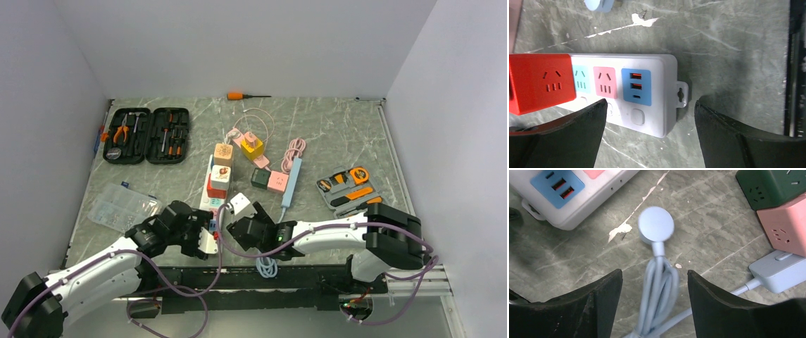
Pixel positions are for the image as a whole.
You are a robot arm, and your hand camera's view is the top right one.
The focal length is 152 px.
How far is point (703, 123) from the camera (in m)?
0.119
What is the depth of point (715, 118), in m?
0.097
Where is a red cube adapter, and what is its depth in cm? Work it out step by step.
Pixel: (540, 82)
Edges: (541, 53), (542, 108)
Size in the image = √((542 − 541)² + (108 − 53)²) = 55 px
Physical size ≈ 5.9 cm
Depth = focal length × physical size ÷ size in the image = 152 × 5.9 ÷ 55 = 16.3 cm
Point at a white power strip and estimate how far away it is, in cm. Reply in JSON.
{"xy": [663, 87], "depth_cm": 13.3}
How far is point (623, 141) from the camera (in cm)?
21.9
